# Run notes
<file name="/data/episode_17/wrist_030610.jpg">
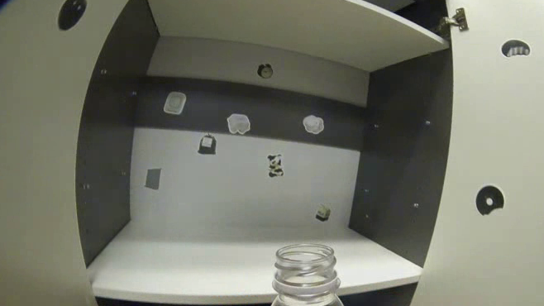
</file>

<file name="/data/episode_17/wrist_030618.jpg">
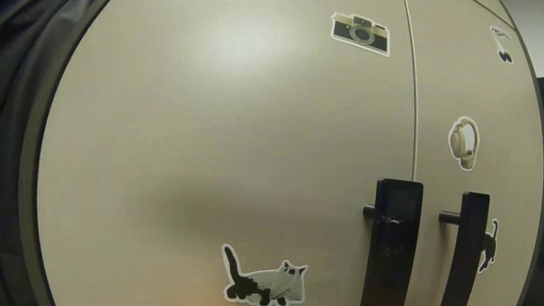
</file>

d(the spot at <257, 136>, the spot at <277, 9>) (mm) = 105
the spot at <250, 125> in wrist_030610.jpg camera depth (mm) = 509
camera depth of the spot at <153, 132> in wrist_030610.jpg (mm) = 468
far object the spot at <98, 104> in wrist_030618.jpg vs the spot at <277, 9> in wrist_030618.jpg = spot at <277, 9> in wrist_030618.jpg
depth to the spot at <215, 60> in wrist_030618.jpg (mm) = 145
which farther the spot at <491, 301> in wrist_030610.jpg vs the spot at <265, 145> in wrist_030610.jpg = spot at <265, 145> in wrist_030610.jpg
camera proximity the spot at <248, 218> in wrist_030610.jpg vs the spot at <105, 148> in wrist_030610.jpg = spot at <105, 148> in wrist_030610.jpg
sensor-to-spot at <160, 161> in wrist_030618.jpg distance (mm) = 131
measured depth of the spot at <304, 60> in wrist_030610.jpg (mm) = 541
